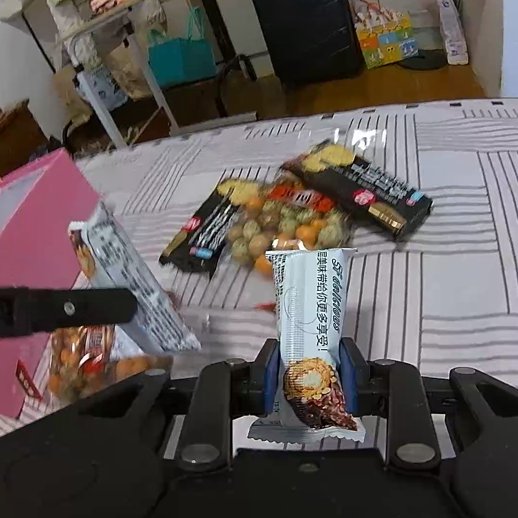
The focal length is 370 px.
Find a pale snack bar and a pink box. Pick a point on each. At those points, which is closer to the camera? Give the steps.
Pale snack bar: pixel (310, 406), depth ≈ 12.0 cm
Pink box: pixel (13, 243), depth ≈ 27.2 cm
Compare the depths: 12.0 < 27.2
Closer: pale snack bar
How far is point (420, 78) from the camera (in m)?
1.340
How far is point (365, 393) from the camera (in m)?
0.095
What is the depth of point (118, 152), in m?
0.552
